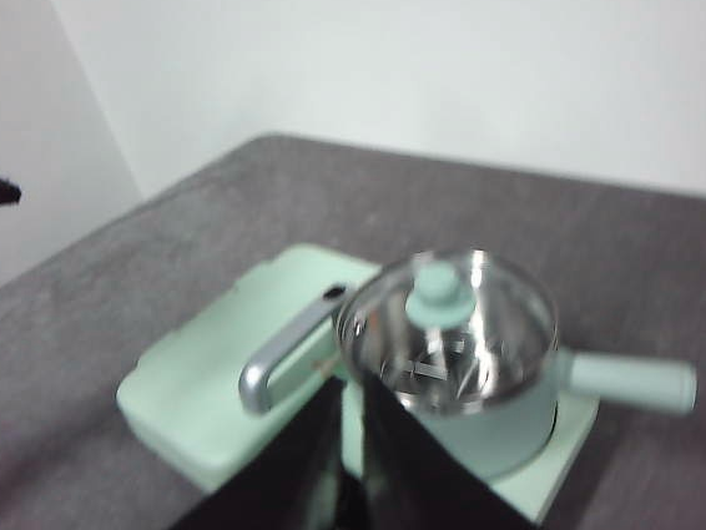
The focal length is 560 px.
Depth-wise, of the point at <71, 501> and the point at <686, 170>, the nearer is the point at <71, 501>.
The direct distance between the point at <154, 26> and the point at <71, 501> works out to 101 centimeters.
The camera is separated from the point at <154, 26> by 120 centimeters.
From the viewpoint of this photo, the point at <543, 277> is 64 centimeters away.
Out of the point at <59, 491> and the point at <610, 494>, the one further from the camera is the point at <59, 491>.
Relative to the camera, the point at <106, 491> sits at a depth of 52 centimeters.
